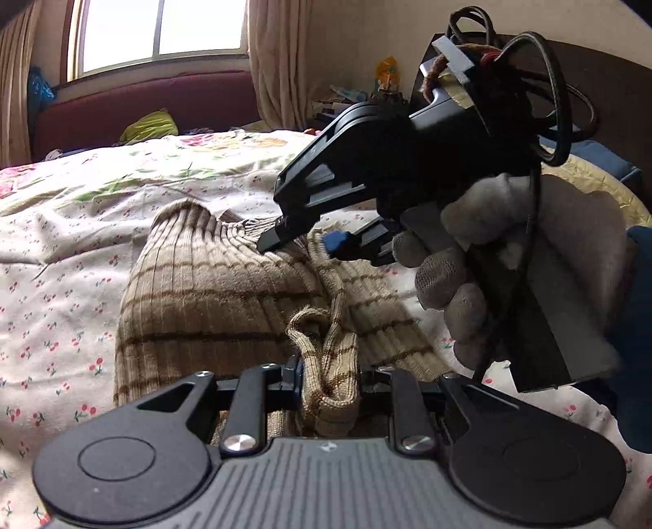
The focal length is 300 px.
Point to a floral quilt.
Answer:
[171, 159]

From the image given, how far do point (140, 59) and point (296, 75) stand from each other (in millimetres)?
1150

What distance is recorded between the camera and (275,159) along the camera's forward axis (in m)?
0.591

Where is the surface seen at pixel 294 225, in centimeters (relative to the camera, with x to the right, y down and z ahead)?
(-2.1, -3.5, 18.2)

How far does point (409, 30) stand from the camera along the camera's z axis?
3.855 ft

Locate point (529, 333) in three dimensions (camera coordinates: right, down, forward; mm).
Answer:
(80, 21, 102)

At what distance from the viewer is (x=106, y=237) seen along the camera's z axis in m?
0.288

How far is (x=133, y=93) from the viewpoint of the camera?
4.393 ft

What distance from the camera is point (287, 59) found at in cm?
149.3

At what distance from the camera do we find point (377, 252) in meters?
0.217

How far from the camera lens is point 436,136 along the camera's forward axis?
0.383 feet

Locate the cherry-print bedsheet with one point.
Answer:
[61, 293]

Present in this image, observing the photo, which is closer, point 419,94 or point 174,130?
point 419,94

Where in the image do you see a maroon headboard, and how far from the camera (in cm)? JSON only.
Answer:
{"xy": [142, 106], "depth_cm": 140.0}

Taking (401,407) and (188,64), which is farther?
(188,64)

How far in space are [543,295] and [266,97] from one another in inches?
77.55

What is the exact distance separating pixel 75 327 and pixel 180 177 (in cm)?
36.9

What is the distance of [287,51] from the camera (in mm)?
1469

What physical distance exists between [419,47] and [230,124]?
123.5 centimetres

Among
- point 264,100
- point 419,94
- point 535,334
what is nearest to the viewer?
point 535,334
